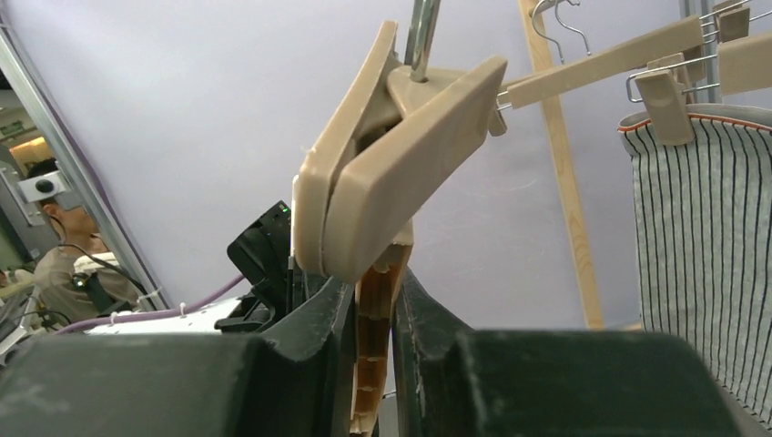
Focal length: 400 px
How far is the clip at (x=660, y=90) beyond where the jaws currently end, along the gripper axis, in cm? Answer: 13.7 centimeters
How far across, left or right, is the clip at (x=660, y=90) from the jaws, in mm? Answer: Right 178 millimeters
